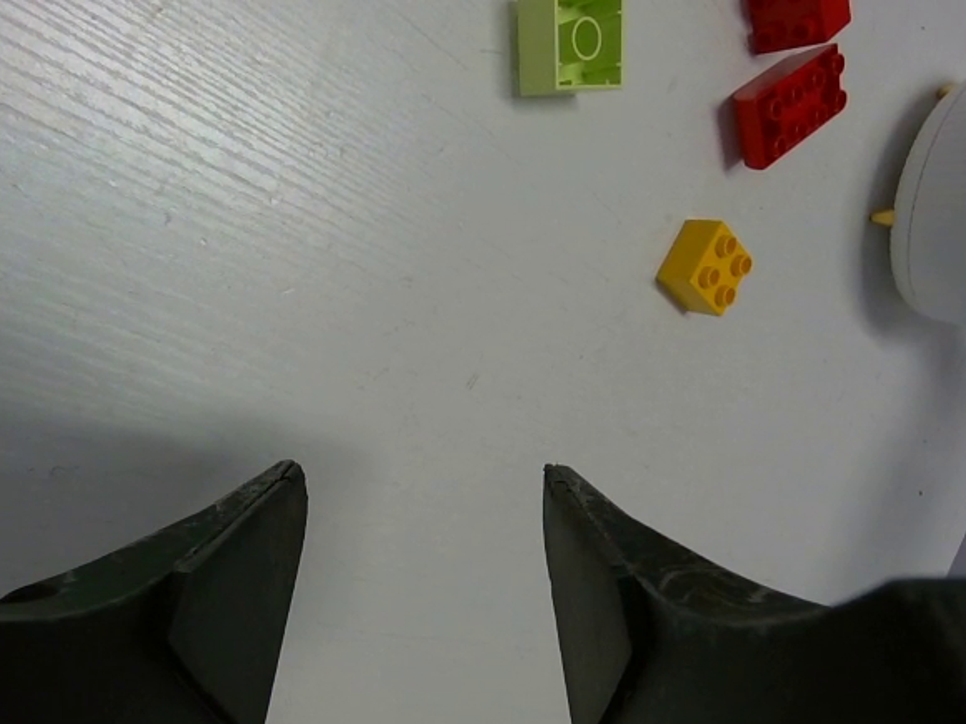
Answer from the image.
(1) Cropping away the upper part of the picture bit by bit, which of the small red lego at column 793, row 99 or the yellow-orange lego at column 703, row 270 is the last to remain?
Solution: The yellow-orange lego.
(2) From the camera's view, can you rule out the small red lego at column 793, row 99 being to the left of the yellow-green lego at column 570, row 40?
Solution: Yes.
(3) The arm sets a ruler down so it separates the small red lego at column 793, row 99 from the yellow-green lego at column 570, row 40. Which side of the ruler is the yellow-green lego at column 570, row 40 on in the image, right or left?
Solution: Left.
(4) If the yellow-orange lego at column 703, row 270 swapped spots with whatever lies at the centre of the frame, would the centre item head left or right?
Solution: Right.
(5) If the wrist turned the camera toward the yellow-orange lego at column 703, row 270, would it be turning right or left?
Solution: Right.
